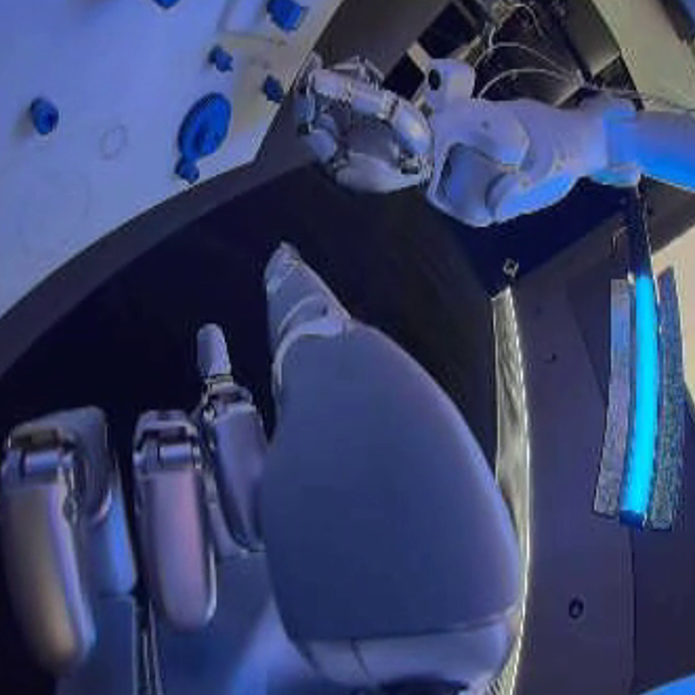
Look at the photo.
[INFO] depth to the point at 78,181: 13.4 cm
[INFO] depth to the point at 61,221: 13.8 cm
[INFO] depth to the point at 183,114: 19.6 cm
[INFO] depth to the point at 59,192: 12.2 cm
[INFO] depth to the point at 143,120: 15.9 cm
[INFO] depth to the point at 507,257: 256.7 cm
